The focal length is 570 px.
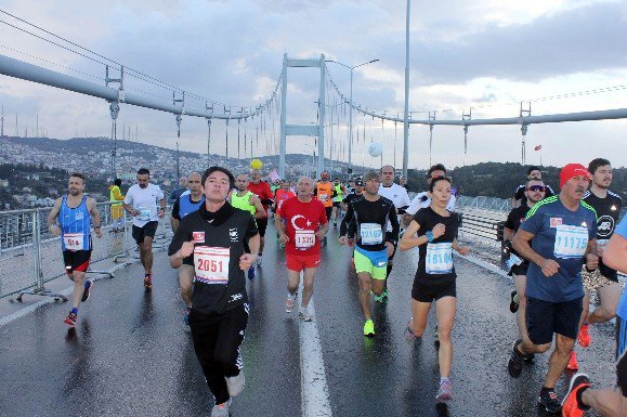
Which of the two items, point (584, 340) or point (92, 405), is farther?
point (584, 340)

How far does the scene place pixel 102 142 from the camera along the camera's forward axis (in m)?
46.3

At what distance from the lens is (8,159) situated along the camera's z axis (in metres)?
25.8

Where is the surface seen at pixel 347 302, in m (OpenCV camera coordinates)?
(0.50, 1.40, 8.50)

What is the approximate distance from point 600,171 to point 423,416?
343 centimetres

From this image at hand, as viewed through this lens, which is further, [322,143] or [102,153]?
[322,143]

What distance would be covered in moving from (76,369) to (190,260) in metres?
1.79

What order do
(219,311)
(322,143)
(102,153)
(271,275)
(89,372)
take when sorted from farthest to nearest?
(322,143) → (102,153) → (271,275) → (89,372) → (219,311)

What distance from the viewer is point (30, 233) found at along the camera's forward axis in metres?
9.02

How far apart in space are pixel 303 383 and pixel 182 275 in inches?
91.4

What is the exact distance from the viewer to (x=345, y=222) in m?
7.45

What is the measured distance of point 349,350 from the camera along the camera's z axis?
19.5 feet

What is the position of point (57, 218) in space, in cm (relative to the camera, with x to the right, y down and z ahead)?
(-324, 12, 726)

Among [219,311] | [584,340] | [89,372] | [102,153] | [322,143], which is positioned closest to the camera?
[219,311]

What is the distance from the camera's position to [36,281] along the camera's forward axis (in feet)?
28.7

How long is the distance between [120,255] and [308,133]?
58.8 m

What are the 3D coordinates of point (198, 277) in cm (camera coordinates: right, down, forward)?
(-85, 51, 425)

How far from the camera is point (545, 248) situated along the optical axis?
4659 mm

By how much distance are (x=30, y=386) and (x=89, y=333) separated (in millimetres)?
1758

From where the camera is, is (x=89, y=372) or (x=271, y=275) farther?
(x=271, y=275)

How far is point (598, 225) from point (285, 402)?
384cm

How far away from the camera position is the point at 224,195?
4.23 metres

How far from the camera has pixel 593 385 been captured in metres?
4.96
